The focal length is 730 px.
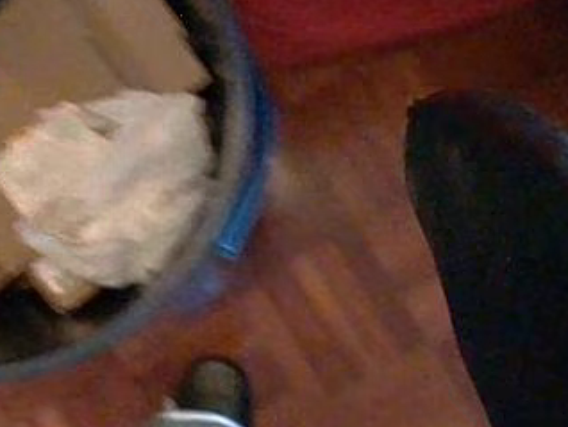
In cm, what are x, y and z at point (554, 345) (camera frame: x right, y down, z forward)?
(2.5, 1.3, 7.2)

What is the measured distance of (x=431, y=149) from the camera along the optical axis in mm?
95

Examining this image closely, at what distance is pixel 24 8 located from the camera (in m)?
0.458

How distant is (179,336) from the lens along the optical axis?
2.067ft

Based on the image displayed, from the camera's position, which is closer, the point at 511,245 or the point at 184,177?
the point at 511,245

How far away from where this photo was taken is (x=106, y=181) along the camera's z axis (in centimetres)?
47.7

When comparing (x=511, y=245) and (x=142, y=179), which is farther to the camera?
(x=142, y=179)

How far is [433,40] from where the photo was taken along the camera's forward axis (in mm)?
629

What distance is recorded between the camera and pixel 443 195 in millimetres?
92

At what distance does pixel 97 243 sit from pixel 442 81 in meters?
0.328

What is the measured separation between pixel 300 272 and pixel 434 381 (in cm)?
14.7

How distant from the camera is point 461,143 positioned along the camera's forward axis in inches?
3.47

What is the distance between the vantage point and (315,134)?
62.9 centimetres

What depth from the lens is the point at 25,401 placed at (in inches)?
24.61

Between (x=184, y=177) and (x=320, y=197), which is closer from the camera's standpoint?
(x=184, y=177)

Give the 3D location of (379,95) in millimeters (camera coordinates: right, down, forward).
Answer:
(79, -100, 631)

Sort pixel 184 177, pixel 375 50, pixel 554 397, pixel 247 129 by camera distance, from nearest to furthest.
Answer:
1. pixel 554 397
2. pixel 247 129
3. pixel 184 177
4. pixel 375 50

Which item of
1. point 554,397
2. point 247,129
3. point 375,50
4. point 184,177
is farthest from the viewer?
point 375,50

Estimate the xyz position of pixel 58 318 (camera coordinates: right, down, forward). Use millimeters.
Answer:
(-142, 67, 437)

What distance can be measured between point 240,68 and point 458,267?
29.3cm

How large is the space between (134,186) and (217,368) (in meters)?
0.206

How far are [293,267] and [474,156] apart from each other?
54.8cm

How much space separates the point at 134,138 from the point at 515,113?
1.325 ft
